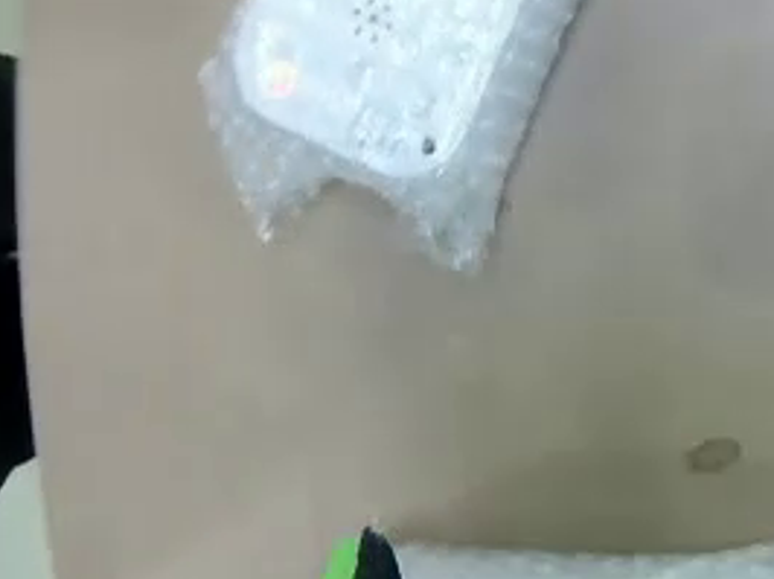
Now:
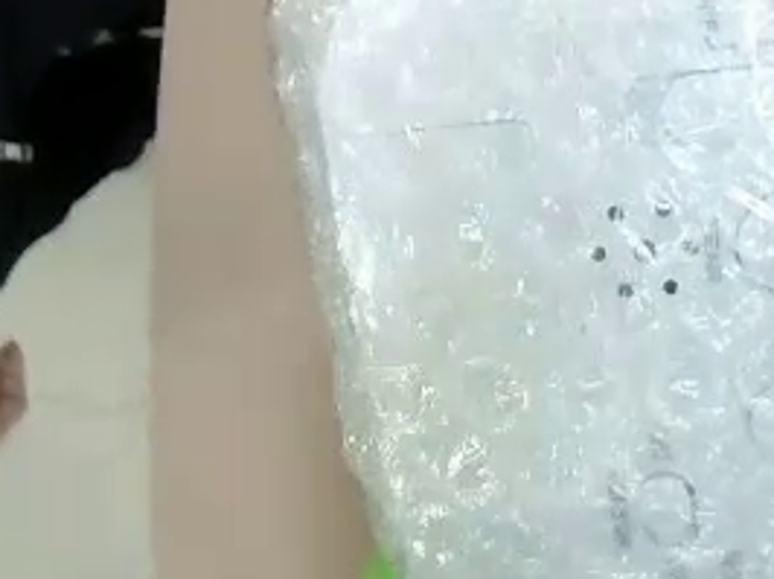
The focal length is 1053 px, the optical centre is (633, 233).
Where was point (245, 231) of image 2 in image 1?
[149, 449]
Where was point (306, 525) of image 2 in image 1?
out of view
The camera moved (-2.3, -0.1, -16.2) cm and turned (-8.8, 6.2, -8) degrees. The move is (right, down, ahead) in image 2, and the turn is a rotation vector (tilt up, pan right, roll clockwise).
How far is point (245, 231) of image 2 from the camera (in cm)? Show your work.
Match in image 1: (149, 449)
Lens distortion: too large to triangulate
Depth ≈ 47.9 cm
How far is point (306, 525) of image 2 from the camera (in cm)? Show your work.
Match in image 1: out of view, so can't triangulate
Depth ≈ 51.3 cm
